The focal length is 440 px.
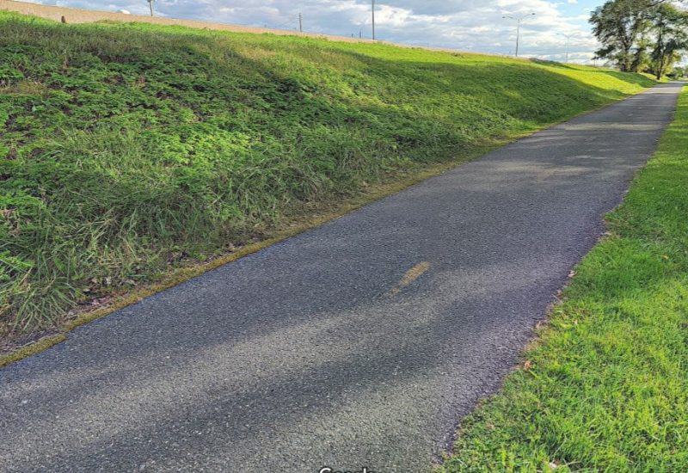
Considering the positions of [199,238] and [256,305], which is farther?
[199,238]

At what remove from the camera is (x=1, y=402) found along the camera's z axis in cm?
271

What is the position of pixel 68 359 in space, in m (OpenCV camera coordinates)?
(-1.94, 0.87, 3.11)

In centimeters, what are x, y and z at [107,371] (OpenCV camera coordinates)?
(-158, 90, 294)

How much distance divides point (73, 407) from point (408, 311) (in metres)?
2.33

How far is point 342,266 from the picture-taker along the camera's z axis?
446 cm

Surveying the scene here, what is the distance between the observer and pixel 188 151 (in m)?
6.53

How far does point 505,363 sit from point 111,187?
456 cm

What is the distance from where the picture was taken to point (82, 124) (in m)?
6.32

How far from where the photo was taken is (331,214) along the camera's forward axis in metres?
6.19

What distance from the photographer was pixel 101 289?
409 cm

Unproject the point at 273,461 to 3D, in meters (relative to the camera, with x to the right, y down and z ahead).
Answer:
(-0.35, 1.11, 2.19)

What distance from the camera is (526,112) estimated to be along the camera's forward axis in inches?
620

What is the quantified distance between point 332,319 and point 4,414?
2.13 m

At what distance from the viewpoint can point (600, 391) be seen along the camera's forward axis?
2.49 m

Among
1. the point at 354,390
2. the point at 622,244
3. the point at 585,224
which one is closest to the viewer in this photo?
the point at 354,390

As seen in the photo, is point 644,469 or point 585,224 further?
point 585,224

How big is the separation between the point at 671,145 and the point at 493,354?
9.63 m

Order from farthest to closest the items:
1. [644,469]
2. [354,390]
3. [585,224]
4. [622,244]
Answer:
[585,224]
[622,244]
[354,390]
[644,469]

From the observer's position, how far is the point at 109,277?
4230 mm

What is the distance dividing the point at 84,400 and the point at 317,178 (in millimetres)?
4759

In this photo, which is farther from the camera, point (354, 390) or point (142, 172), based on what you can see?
point (142, 172)

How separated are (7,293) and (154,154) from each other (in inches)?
119
